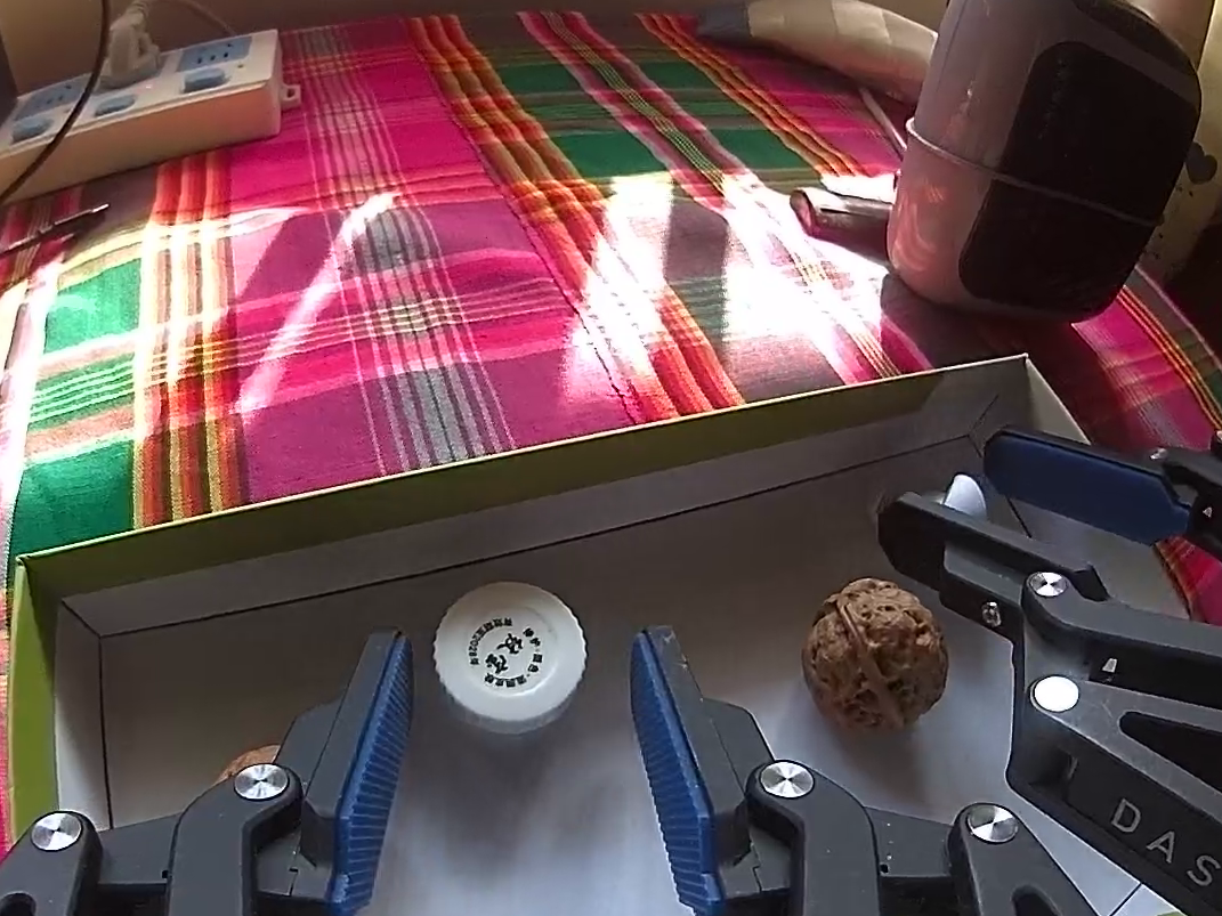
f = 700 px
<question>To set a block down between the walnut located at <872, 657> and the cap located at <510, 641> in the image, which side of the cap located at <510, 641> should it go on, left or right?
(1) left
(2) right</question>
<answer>2</answer>
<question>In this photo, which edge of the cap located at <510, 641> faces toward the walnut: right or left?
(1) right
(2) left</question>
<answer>1</answer>
